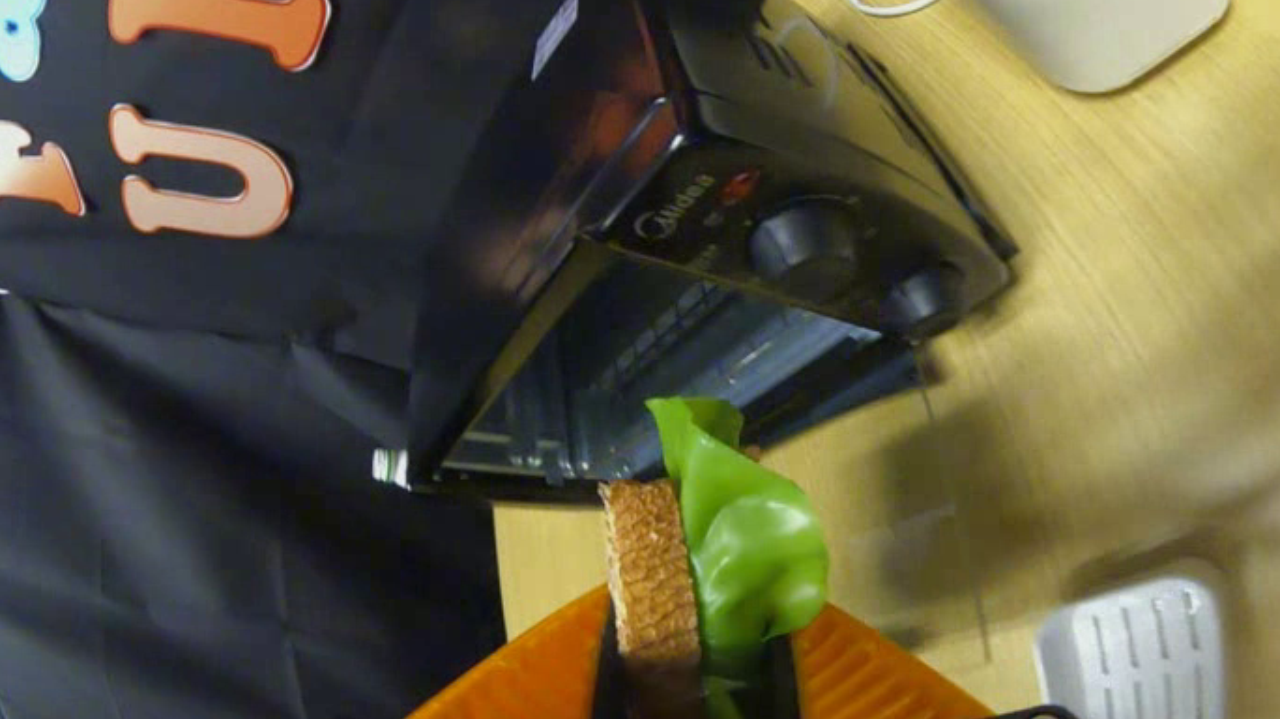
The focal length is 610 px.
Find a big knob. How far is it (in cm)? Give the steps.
Position in the image: (798, 246)
Endpoints: (750, 261), (855, 240)
Size in pixels = sqrt((855 - 750)^2 + (261 - 240)^2) = 107 px
Actual size ≈ 3.3 cm
Depth = focal length * actual size / size in pixels = 610 * 3.3 / 107 = 18.8 cm
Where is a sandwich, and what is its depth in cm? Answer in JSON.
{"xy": [715, 542], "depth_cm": 11.7}
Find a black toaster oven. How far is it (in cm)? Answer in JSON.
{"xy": [723, 236], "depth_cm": 18.1}
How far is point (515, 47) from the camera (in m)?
0.564
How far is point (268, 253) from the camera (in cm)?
78.4
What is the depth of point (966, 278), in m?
0.226
